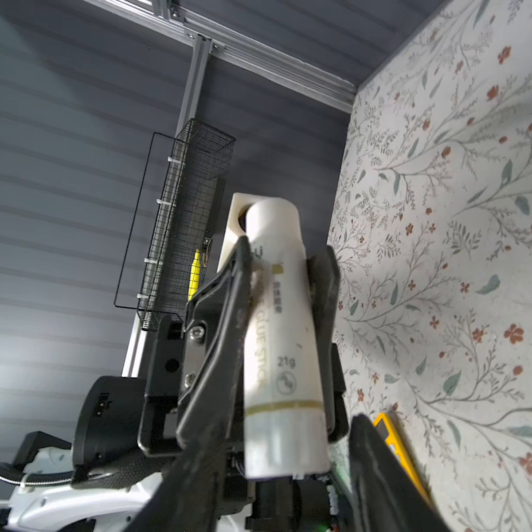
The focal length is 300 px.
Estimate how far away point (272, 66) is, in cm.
72.5
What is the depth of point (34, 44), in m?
0.595
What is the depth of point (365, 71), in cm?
71.0
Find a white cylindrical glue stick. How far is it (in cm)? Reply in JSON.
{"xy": [283, 396], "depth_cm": 8.9}
